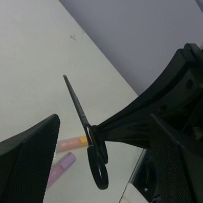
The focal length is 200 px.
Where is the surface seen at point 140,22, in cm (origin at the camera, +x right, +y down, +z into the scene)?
(14.6, -29.3, 72.0)

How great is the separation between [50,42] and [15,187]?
592mm

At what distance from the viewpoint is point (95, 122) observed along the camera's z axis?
56.4cm

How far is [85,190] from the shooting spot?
1.427 ft

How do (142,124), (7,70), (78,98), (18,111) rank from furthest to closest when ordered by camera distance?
(78,98) → (7,70) → (18,111) → (142,124)

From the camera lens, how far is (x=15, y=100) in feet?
1.445

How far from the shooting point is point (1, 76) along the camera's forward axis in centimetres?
44.8

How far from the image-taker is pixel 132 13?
2.366 feet

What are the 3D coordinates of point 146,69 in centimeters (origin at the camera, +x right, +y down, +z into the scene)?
(18.0, -12.6, 78.2)

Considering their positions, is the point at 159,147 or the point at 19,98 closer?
the point at 159,147

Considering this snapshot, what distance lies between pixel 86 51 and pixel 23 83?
31.4cm

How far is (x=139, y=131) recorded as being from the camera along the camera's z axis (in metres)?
0.202

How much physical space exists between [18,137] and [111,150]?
46.4 centimetres

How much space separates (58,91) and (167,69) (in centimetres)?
39.4

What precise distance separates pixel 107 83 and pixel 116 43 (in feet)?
0.640

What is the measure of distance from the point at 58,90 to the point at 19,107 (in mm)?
122

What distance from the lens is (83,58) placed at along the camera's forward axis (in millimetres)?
691

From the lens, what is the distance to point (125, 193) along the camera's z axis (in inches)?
19.42

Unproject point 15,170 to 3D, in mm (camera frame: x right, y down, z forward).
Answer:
(-36, 29, 86)

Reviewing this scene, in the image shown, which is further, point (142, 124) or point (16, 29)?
point (16, 29)

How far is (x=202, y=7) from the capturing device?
0.139 m

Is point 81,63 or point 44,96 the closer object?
point 44,96

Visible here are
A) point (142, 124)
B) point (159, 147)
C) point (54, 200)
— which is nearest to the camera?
point (159, 147)
